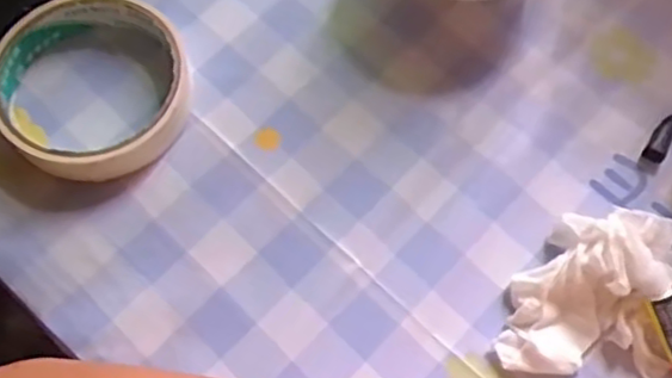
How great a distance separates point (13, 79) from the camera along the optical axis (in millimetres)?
342

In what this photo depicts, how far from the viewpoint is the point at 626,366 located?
0.298 m

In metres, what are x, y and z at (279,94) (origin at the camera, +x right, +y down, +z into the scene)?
(-0.026, -0.044, 0.343)

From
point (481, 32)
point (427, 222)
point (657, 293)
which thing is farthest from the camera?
point (481, 32)

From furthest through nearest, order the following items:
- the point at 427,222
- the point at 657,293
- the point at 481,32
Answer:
1. the point at 481,32
2. the point at 427,222
3. the point at 657,293

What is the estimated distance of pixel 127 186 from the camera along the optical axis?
32.6cm

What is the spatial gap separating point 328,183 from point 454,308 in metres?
0.077

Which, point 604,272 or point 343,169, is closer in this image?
point 604,272

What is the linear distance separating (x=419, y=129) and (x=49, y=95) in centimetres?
17.6

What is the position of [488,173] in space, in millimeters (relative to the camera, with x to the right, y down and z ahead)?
(68, -7, 329)

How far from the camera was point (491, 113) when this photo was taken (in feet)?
1.114

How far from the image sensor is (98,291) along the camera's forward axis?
31.0 centimetres

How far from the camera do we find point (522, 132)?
1.101 ft

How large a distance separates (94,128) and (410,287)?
0.162 m

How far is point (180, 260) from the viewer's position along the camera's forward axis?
12.33 inches

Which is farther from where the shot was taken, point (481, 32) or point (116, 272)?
point (481, 32)

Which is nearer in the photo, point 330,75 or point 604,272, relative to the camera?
point 604,272

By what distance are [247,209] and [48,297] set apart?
0.300 ft

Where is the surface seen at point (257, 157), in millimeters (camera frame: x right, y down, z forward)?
(-35, -14, 332)

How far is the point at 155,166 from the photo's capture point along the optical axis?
1.076ft

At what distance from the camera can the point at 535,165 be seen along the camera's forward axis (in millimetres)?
331

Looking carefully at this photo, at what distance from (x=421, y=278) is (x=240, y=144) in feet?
0.330

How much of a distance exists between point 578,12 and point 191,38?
0.187 meters
